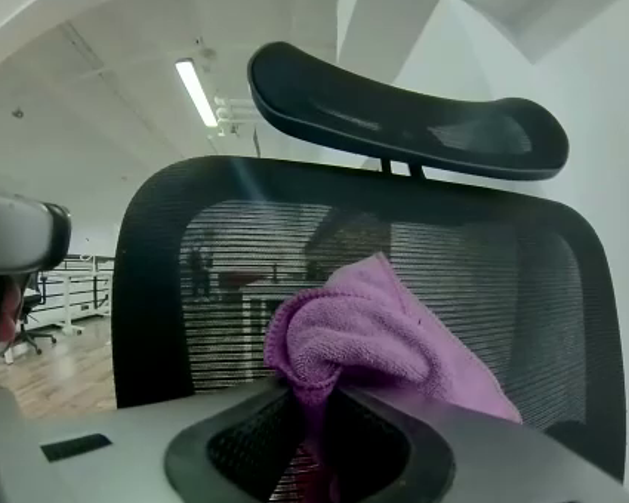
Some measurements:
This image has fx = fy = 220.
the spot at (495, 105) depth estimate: 20.6 cm
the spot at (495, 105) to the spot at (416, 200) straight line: 18.3 cm
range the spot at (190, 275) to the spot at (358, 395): 13.1 cm
